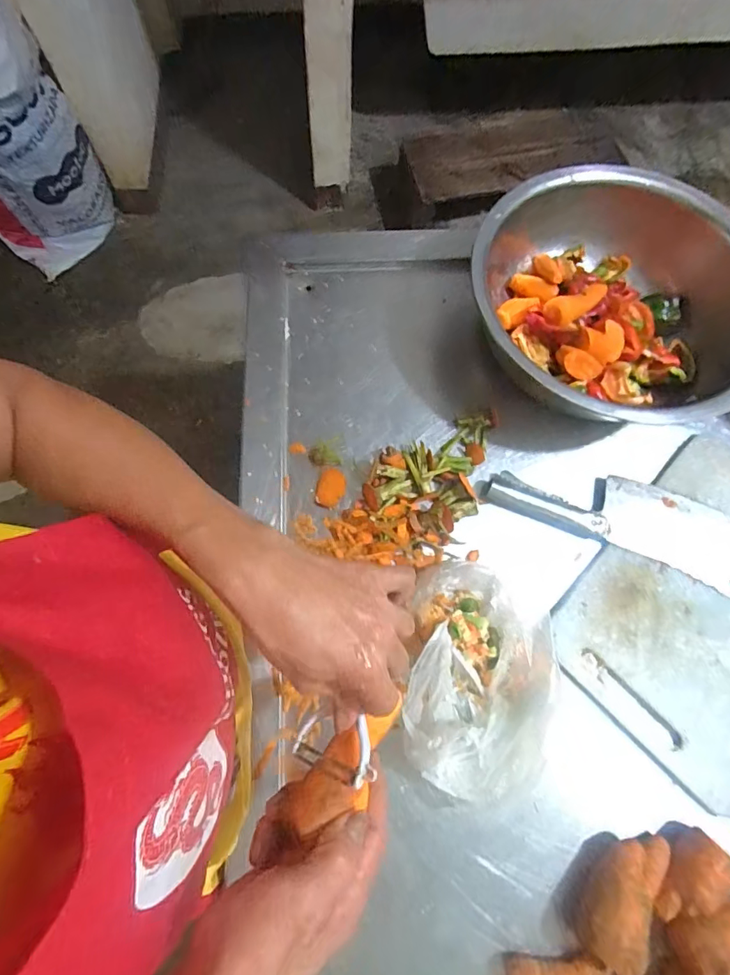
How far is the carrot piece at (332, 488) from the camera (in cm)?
55.1
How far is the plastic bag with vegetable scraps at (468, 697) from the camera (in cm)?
47.2
